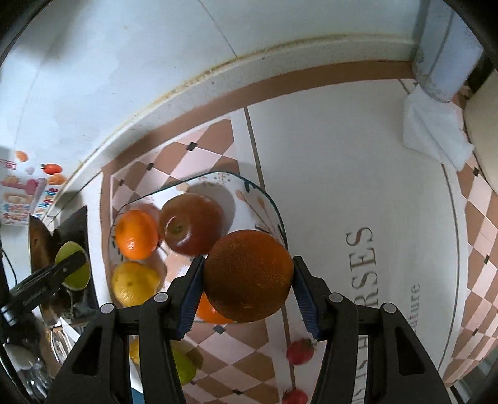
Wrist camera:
Any idea how wide the orange is? No need to be exact. Don't use digits.
five centimetres
